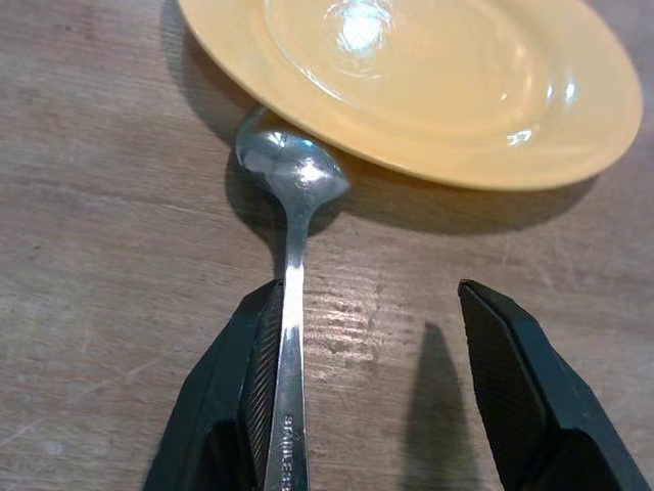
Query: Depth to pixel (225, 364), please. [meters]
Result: ~0.073 metres
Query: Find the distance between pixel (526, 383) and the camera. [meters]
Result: ~0.073 metres
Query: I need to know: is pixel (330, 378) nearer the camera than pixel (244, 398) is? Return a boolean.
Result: false
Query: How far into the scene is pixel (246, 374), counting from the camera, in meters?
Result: ~0.070 metres
